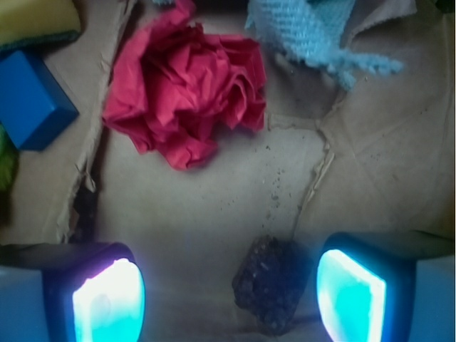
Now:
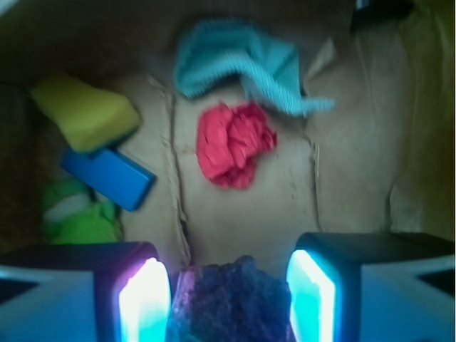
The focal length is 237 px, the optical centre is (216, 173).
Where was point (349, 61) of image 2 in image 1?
[430, 38]
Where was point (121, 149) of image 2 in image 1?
[47, 60]
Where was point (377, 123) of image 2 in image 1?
[440, 151]
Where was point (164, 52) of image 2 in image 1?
out of view
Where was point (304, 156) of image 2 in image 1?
[309, 161]
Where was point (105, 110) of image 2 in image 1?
out of view
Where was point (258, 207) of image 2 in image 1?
[209, 213]
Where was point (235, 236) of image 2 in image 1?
[162, 242]
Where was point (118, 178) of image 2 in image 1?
[19, 96]
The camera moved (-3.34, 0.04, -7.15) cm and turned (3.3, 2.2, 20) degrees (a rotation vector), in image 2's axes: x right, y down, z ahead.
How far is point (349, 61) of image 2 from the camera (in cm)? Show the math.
In image 1: (430, 38)
Lens distortion: too large to triangulate
Depth by eye: about 17.1 cm
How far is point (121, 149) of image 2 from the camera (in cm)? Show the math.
In image 1: (47, 60)
Lens distortion: too large to triangulate
Depth by eye: about 18.9 cm
